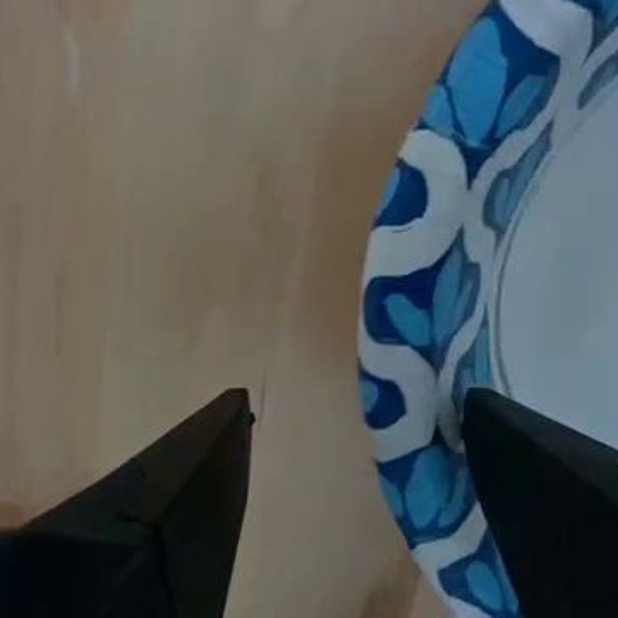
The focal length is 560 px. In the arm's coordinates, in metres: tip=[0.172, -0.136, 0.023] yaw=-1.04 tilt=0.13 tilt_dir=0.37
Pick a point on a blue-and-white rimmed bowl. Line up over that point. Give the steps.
Blue-and-white rimmed bowl: at (611, 258)
Where the gripper would land: (368, 411)
Offset right in the image: about 0.060 m
Offset up in the image: about 0.026 m
Image right, in the arm's axes = (cos(yaw), sin(yaw)) = (cos(-1.04), sin(-1.04)) = (0.506, -0.862)
Image up, in the arm's axes = (-sin(yaw), cos(yaw)) = (0.862, 0.506)
Move = offset right * image right + offset up * image up = 0.060 * (0.506, -0.862) + 0.026 * (0.862, 0.506) = (0.053, -0.039) m
Goal = tip + move = (0.172, -0.136) + (0.053, -0.039) = (0.225, -0.175) m
Distance to move = sqrt(0.053^2 + (-0.039)^2) = 0.066 m
Lined up already (within 0.02 m)? 0.066 >= 0.02, so no
